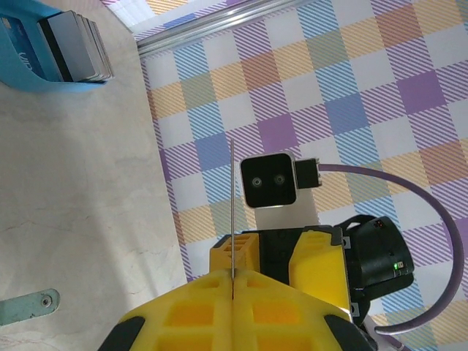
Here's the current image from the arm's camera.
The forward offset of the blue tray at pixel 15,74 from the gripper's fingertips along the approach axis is 10.4 in.
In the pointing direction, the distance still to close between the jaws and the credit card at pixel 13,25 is 13.1 in.
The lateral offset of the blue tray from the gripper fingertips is 9.3 in left.
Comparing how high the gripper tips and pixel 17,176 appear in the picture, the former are lower.
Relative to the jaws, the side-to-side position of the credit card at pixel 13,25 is 10.6 in left.
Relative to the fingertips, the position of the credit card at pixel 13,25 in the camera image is higher.
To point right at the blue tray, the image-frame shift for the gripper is up.
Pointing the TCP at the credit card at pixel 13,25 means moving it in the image up.
